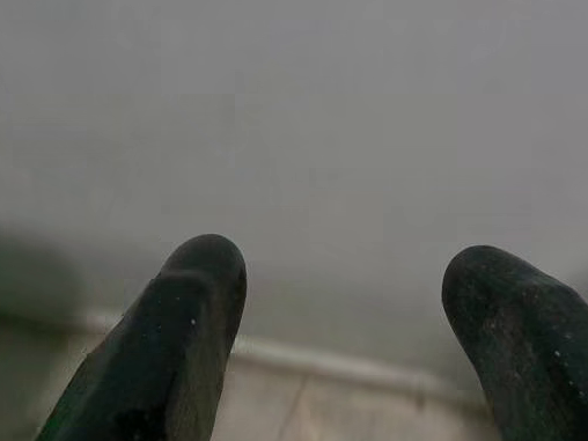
In camera coordinates, the spot at x=579, y=308 has a depth of 6.7 cm.
Measured point to point, the spot at x=579, y=308 and the spot at x=193, y=326 are 5.6 cm apart.
Straight-line distance, the spot at x=508, y=16 to the spot at x=420, y=120: 7.8 cm.
The distance between the camera and the spot at x=420, y=120 comes out to 28.7 cm.
The spot at x=399, y=167 lies at a distance from the spot at x=156, y=82 of about 17.0 cm.
Between the spot at x=542, y=382 and the spot at x=156, y=82, the one that lies farther from the camera is the spot at x=156, y=82.
